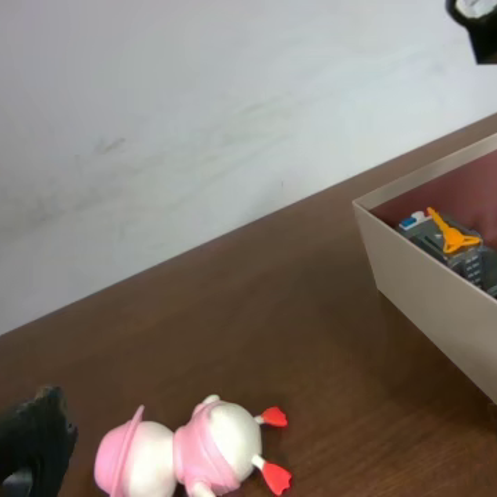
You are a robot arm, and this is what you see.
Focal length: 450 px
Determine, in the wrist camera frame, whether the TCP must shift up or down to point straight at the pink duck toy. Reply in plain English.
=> Direction: down.
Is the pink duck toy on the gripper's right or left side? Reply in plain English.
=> I'd say left.
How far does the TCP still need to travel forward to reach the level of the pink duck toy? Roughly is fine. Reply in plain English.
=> Estimated 116 millimeters.
